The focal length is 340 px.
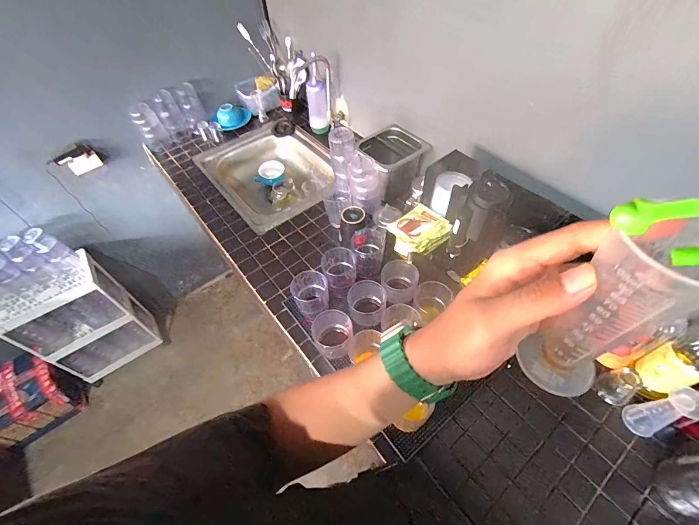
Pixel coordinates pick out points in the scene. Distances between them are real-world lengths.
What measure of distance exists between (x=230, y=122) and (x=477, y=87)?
36.26 inches

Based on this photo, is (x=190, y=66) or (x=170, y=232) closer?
(x=190, y=66)

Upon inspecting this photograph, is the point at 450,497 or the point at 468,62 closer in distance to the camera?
the point at 450,497

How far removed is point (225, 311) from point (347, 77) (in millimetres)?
1407

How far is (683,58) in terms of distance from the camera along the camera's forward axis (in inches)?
18.97

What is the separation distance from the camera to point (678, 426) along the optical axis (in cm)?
63.0

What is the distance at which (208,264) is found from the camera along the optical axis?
2010 millimetres

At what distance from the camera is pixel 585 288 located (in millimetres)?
171

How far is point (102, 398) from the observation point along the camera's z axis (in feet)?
5.45

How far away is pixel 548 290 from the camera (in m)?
0.18

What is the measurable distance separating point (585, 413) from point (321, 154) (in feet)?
3.84

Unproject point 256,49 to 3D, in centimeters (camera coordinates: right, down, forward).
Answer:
(-36.6, -83.1, 132.2)

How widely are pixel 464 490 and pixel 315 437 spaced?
0.43 metres

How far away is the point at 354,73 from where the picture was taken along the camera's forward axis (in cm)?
115.1

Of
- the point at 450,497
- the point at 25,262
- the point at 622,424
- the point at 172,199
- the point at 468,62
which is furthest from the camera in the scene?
the point at 172,199

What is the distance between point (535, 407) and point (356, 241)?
0.52 meters

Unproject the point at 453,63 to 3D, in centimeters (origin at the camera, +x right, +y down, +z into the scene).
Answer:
(30.4, -58.3, 98.9)

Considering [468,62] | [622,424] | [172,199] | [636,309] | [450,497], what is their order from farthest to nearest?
[172,199], [468,62], [622,424], [450,497], [636,309]

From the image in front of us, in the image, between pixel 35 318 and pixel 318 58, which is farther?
pixel 35 318

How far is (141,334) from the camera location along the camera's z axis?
171.9 cm

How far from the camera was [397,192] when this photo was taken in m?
1.03

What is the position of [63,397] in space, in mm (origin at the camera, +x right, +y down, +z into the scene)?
(-1298, 610, 1533)

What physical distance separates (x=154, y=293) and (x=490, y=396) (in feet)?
5.84
